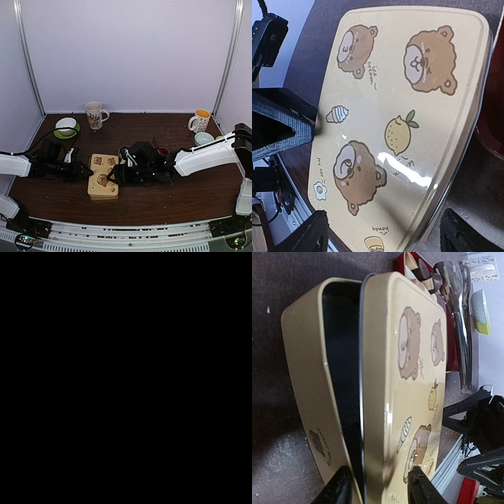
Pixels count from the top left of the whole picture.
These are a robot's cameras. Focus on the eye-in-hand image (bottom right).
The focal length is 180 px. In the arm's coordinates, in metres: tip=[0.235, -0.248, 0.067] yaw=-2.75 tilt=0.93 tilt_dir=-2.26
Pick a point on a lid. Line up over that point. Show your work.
Lid: at (415, 356)
Where the gripper would land: (380, 474)
Gap right in the image: about 0.020 m
Gap up in the image: about 0.067 m
Image right, in the arm's axes = (cos(yaw), sin(yaw)) = (cos(-2.75), sin(-2.75)) = (-0.924, -0.382)
Image up, in the arm's axes = (-sin(yaw), cos(yaw)) = (0.382, -0.924)
Move = gap right * image right + gap up * image up = 0.020 * (-0.924, -0.382) + 0.067 * (0.382, -0.924) = (0.007, -0.070) m
Goal = tip + move = (0.235, -0.248) + (0.007, -0.070) = (0.242, -0.318) m
Distance to move = sqrt(0.007^2 + (-0.070)^2) = 0.070 m
Lined up before the move (within 0.02 m)? 0.070 >= 0.02, so no
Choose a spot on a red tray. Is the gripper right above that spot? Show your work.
Red tray: at (399, 265)
Where the gripper would land: (380, 474)
Gap right in the image: about 0.084 m
Gap up in the image: about 0.187 m
Image right, in the arm's axes = (cos(yaw), sin(yaw)) = (cos(-2.75), sin(-2.75)) = (-0.924, -0.382)
Image up, in the arm's axes = (-sin(yaw), cos(yaw)) = (0.382, -0.924)
Move = gap right * image right + gap up * image up = 0.084 * (-0.924, -0.382) + 0.187 * (0.382, -0.924) = (-0.006, -0.205) m
Goal = tip + move = (0.235, -0.248) + (-0.006, -0.205) = (0.229, -0.453) m
Distance to move = sqrt((-0.006)^2 + (-0.205)^2) = 0.205 m
Lined up (within 0.02 m)? 0.205 >= 0.02, so no
